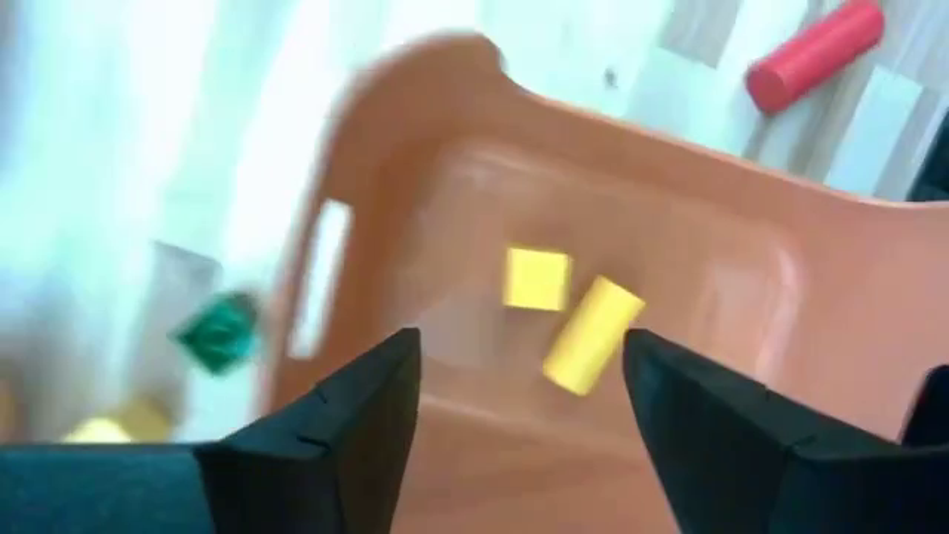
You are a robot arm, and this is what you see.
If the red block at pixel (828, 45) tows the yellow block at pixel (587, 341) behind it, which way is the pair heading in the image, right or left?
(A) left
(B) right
(B) right
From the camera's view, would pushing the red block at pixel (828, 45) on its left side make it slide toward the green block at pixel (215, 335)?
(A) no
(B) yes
(A) no
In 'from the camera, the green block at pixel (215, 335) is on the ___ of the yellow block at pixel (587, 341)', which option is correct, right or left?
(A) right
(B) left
(B) left
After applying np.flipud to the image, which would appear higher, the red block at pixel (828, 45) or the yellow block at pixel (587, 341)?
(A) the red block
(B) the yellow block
(B) the yellow block
